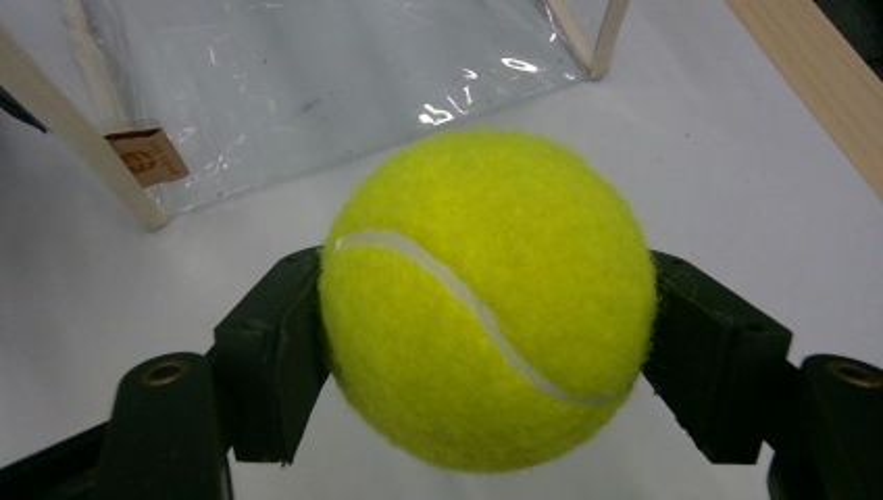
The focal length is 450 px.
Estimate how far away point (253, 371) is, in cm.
6.6
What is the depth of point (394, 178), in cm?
7.5
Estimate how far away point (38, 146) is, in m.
0.21
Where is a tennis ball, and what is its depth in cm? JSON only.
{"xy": [488, 296], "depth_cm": 6.4}
